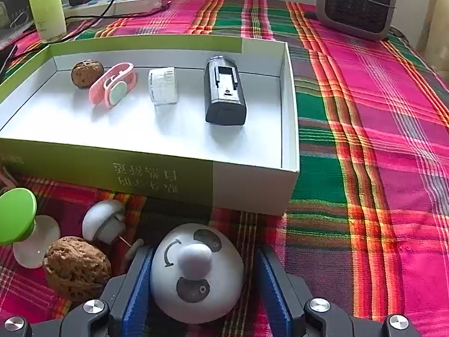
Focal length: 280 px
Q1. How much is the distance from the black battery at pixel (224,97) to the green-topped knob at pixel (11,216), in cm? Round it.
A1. 14 cm

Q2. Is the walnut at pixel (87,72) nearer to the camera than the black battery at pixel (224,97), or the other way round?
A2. The black battery

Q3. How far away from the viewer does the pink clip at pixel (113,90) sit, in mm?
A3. 197 mm

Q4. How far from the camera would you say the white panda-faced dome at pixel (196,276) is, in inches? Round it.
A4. 4 in

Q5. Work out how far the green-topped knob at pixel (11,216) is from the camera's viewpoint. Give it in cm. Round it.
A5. 11 cm

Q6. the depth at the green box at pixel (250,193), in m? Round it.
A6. 0.13 m

